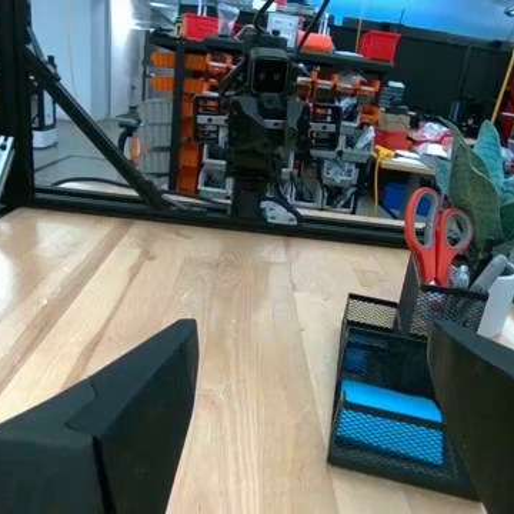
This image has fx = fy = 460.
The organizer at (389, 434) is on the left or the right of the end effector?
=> right
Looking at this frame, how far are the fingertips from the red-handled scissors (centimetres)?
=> 36.4
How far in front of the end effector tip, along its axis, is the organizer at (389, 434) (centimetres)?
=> 16.6
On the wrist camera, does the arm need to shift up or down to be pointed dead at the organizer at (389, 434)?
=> down
